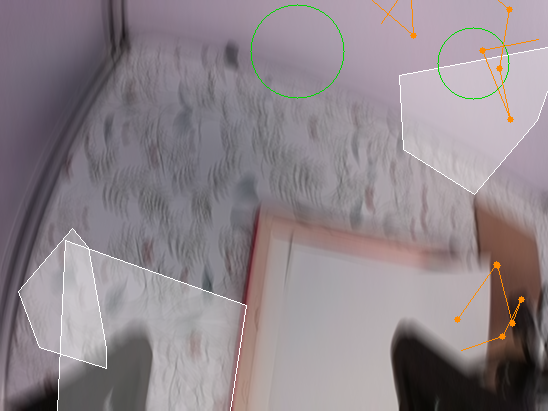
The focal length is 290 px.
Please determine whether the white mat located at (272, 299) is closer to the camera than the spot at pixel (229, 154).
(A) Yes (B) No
A
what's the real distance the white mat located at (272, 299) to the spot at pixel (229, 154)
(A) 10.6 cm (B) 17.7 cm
B
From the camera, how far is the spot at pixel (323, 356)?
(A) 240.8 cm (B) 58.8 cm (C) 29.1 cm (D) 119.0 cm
C
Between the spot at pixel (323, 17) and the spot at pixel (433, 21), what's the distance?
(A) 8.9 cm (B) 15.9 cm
B
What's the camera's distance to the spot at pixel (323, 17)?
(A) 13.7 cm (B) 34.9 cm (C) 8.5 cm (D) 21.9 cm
B
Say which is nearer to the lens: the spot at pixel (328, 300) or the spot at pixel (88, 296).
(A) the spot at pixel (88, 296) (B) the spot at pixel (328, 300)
A
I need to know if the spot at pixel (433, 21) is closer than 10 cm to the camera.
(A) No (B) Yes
A
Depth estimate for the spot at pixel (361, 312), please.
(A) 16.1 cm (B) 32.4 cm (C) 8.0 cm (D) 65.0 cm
B
